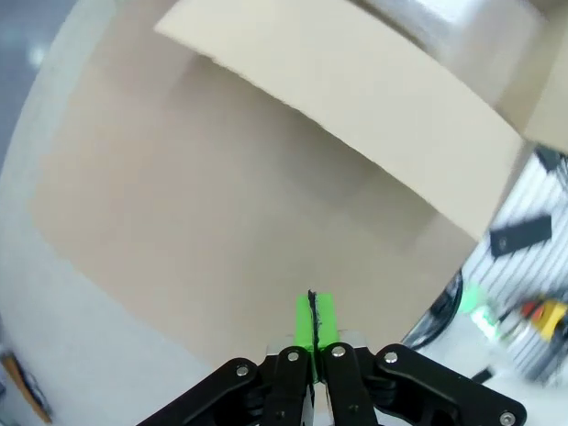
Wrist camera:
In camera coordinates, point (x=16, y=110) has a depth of 134.2 centimeters.
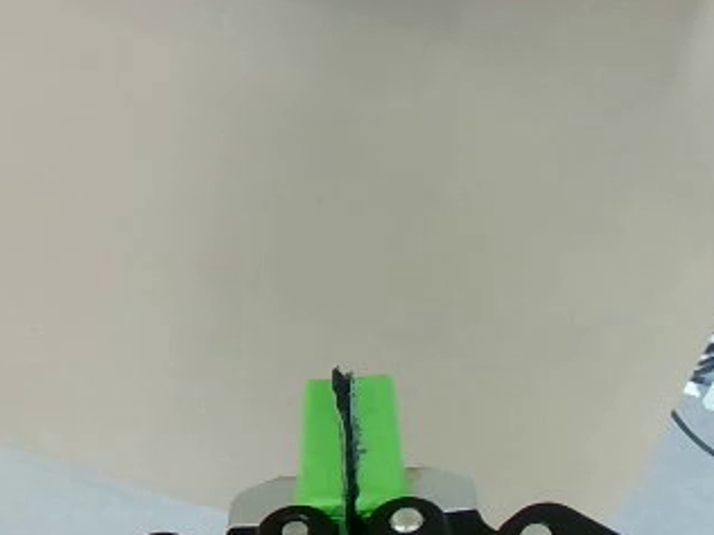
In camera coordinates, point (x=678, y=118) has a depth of 37.2 centimeters.
